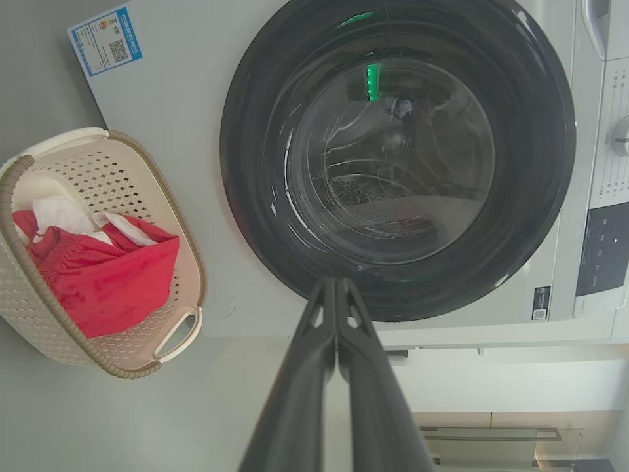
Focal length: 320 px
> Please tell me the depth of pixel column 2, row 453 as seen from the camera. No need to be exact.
Somewhere near 39 centimetres.
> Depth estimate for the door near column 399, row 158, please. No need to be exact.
51 centimetres from the camera.
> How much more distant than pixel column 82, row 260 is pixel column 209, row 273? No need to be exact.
I'd say 19 centimetres.
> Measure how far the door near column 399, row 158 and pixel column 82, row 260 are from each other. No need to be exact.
Estimated: 45 centimetres.
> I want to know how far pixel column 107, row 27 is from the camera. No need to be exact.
Around 47 centimetres.
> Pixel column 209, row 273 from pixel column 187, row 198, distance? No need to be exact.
It's about 14 centimetres.
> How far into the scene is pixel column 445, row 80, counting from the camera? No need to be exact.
Depth: 43 centimetres.
